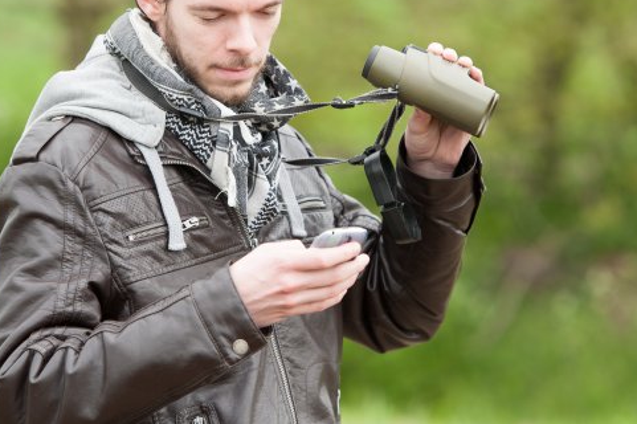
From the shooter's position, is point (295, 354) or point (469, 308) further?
point (469, 308)

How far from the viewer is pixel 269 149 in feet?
7.38

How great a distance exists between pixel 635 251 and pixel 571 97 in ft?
4.59

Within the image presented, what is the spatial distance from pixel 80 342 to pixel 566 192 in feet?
29.9

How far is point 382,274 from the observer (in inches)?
98.5

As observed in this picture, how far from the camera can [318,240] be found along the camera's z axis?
6.26 feet

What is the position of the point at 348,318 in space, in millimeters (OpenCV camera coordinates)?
(65, 227, 2578)

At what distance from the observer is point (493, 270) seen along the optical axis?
1039cm

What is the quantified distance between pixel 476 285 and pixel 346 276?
27.7 ft

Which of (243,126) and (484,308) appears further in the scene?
(484,308)

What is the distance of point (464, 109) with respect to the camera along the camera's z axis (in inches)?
87.4

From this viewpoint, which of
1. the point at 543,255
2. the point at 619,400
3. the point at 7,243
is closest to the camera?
the point at 7,243

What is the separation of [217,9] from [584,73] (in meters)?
8.68

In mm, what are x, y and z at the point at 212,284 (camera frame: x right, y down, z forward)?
(-165, 112, 1878)

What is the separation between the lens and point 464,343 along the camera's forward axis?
9.36 meters

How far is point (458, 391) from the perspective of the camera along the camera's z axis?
9.08 metres

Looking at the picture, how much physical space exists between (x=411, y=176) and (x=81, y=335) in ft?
2.57

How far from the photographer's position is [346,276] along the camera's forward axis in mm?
1876

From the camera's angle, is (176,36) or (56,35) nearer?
(176,36)

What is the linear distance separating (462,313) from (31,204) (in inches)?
303

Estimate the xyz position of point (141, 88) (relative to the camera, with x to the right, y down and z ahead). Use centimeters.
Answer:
(-31, -22, 212)

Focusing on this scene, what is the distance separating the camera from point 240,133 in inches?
86.2

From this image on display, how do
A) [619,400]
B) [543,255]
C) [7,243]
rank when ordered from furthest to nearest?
1. [543,255]
2. [619,400]
3. [7,243]
